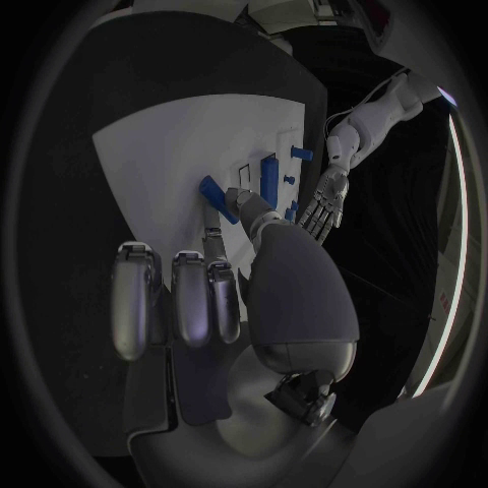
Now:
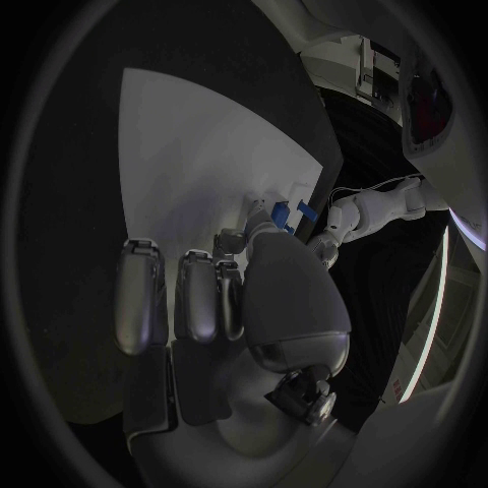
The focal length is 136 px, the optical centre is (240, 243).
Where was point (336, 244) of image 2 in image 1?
[344, 173]
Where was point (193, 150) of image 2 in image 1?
[170, 157]
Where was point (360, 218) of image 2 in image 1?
[360, 136]
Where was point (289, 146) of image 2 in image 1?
[258, 103]
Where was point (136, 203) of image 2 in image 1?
[141, 221]
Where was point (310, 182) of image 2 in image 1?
[296, 125]
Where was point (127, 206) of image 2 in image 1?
[135, 227]
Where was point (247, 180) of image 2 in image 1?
[228, 154]
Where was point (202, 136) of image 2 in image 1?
[173, 141]
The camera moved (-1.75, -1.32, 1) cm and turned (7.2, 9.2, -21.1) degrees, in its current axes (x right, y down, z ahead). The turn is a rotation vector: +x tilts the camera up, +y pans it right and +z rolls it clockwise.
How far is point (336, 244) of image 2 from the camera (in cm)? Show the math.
Same point in image 1: (344, 173)
Lens distortion: too large to triangulate
Depth by eye ≈ 36.9 cm
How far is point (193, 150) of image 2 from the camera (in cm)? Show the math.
Same point in image 1: (170, 157)
Lens distortion: too large to triangulate
Depth by eye ≈ 8.5 cm
